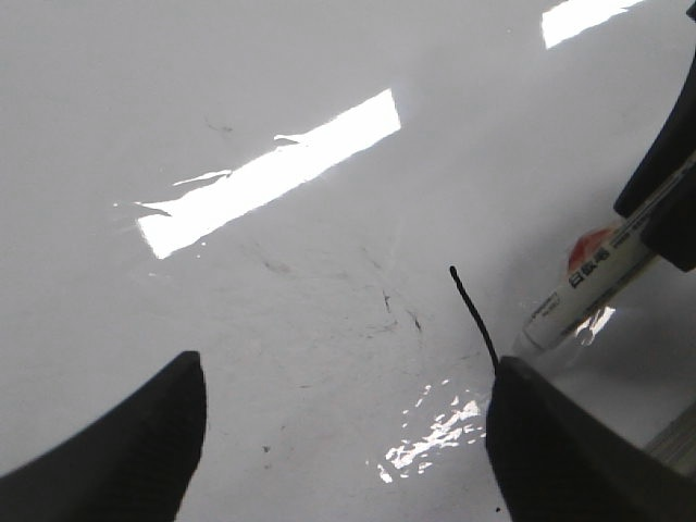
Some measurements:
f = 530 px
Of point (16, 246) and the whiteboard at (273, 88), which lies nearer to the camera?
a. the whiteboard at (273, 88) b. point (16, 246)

b

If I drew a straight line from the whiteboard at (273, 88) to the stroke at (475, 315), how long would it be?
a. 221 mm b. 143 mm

b

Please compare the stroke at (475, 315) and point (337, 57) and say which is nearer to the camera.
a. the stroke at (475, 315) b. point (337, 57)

a

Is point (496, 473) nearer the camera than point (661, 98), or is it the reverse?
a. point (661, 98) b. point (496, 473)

b

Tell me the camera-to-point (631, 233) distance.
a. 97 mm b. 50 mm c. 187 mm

c

